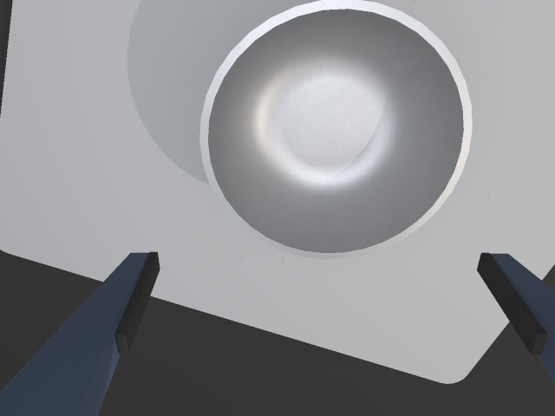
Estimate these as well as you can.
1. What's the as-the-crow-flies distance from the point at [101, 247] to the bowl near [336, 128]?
12.6 cm
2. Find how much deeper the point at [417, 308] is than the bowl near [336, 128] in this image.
4.7 cm
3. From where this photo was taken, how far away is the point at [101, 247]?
22.5 cm
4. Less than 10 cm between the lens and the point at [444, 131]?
No
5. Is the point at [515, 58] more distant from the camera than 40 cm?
No
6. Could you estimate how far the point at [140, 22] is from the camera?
17.8 cm
